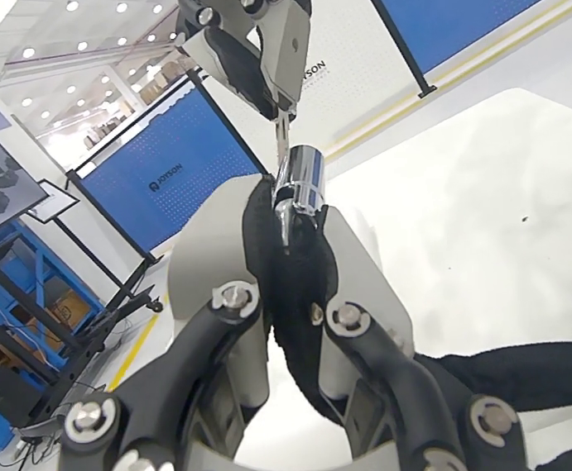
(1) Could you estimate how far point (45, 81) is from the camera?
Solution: I'd estimate 4613 mm.
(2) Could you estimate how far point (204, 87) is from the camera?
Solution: I'd estimate 3158 mm.
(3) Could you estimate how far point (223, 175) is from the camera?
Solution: I'd estimate 3508 mm.
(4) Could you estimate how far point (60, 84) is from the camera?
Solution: I'd estimate 4778 mm.
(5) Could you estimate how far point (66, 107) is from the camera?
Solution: I'd estimate 4678 mm.
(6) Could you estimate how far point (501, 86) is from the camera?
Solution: I'd estimate 2157 mm.
